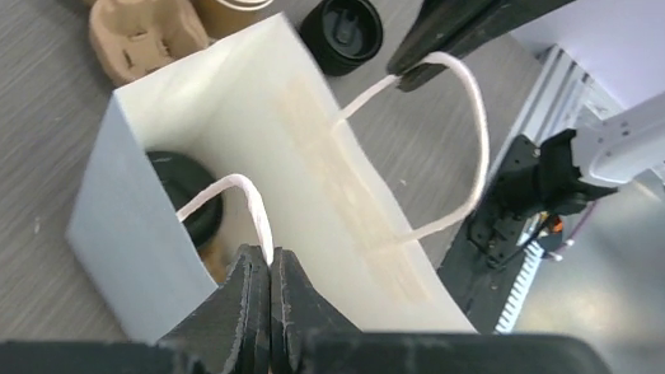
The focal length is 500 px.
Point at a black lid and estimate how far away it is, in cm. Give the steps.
Location: (343, 34)
Edges: (323, 0), (364, 62)
Size in pixels = sqrt((364 - 323)^2 + (62 - 0)^2) = 74 px
Physical size ≈ 8.6 cm
Distance from the camera = focal length * physical size / size in pixels = 500 * 8.6 / 74 = 58.1 cm
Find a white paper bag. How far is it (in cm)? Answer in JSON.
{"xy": [247, 107], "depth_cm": 32.0}
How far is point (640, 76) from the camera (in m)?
0.79
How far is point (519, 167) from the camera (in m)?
0.70
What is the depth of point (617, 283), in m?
0.72
